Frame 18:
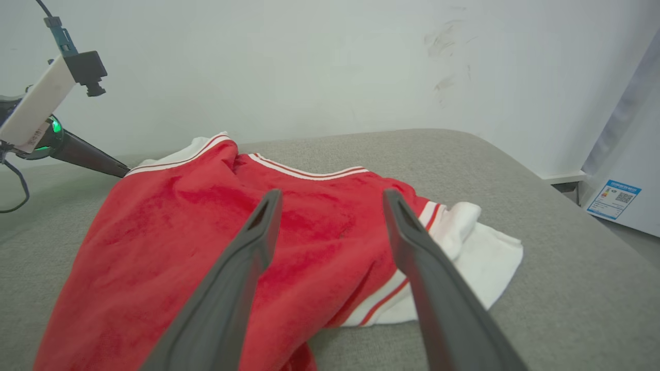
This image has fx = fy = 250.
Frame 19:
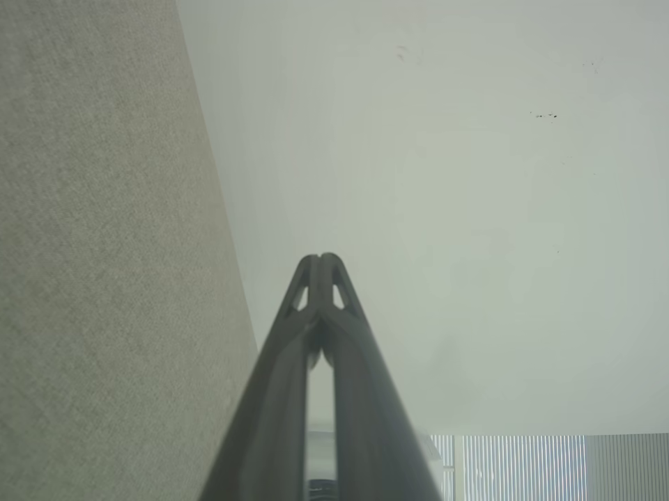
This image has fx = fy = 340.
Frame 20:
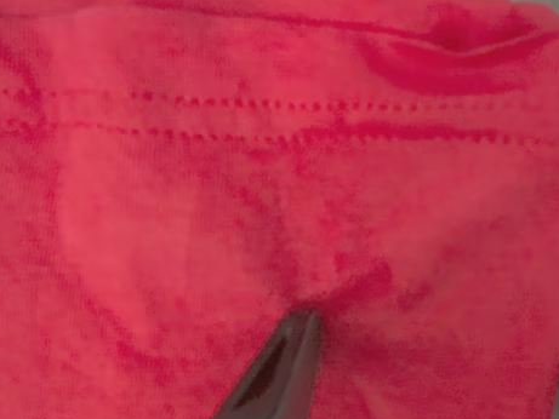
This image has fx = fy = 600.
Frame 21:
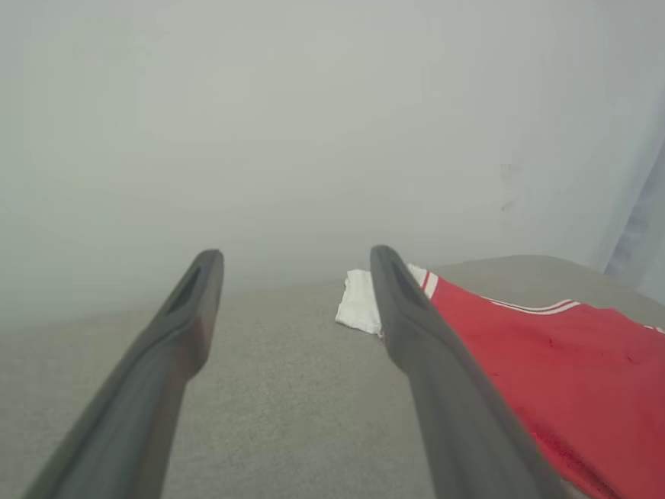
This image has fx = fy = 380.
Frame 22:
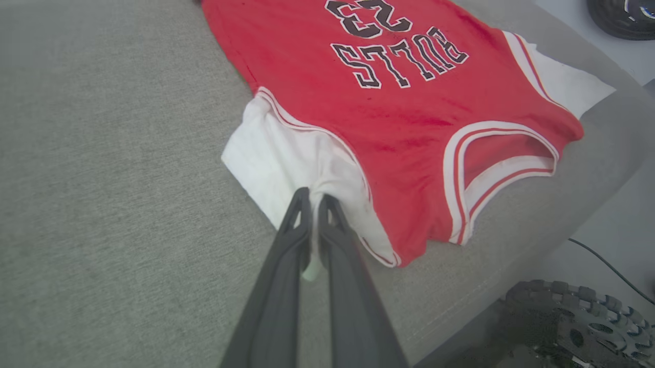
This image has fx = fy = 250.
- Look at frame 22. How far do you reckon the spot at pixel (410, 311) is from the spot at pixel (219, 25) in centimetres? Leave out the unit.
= 30.9
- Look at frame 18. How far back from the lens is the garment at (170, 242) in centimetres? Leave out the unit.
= 19.3
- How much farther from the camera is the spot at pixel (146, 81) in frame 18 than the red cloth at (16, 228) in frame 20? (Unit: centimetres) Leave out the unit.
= 35.9
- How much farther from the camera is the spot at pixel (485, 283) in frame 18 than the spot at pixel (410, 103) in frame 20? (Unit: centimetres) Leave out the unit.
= 7.0
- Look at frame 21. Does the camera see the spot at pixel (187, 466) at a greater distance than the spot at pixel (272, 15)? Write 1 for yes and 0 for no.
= 0
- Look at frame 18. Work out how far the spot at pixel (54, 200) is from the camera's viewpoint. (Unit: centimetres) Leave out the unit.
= 27.0
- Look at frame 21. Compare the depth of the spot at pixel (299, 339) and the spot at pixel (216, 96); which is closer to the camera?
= spot at pixel (299, 339)
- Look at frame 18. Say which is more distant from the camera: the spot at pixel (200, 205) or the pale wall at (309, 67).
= pale wall at (309, 67)
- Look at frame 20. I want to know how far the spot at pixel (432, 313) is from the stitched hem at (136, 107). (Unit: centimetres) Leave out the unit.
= 6.7
